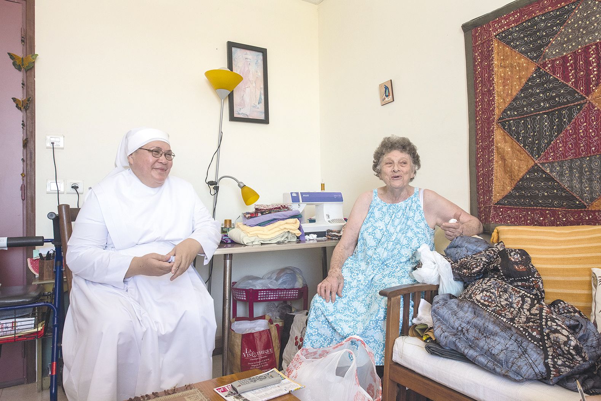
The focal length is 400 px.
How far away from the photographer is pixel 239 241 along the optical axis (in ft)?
7.69

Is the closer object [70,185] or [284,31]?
[70,185]

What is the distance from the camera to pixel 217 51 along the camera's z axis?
3.11 meters

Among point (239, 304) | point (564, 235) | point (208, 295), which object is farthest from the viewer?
point (239, 304)

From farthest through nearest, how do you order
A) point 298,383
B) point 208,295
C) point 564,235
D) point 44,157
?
point 44,157
point 208,295
point 564,235
point 298,383

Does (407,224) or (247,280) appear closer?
(407,224)

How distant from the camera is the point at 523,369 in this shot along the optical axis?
1.16m

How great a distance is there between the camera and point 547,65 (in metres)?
1.82

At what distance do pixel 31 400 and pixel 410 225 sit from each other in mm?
2247

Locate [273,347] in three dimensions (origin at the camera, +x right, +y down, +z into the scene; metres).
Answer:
(-0.16, 0.89, 2.46)

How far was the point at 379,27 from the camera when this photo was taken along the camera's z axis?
9.37 ft

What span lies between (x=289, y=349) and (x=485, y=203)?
1.37 metres

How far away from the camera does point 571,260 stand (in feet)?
4.99

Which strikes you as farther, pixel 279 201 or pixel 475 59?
pixel 279 201

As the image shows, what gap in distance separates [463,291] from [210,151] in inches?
82.1

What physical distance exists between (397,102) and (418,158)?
2.31ft

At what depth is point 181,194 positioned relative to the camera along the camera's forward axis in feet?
6.82

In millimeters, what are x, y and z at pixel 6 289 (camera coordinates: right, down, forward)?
(-1581, 480, 2172)

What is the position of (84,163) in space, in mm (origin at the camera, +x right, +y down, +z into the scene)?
(-1405, -239, 2623)

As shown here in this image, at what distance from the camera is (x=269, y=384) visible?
1.21 m

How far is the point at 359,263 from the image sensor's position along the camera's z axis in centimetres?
207

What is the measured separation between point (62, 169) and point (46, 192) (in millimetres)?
170

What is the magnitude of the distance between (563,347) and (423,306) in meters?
0.59
